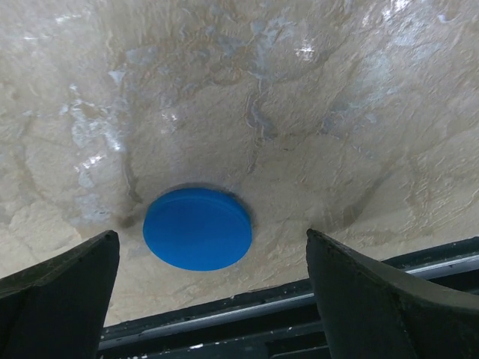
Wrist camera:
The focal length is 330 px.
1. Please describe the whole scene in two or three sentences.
A flat, round blue object lies on a glossy beige and grey surface with a stone-like look. Two dark gripper fingers reach in from the bottom corners, one on each side of it. A dark strip runs along the lower edge of the surface.
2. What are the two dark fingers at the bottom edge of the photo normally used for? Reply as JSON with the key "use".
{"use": "gripping and picking up objects"}
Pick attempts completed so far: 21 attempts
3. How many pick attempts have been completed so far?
21 attempts
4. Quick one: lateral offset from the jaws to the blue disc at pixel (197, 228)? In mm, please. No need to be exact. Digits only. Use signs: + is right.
-7
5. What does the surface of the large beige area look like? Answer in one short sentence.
It has an uneven, stone-like texture with mottled grey patches and shiny highlights.
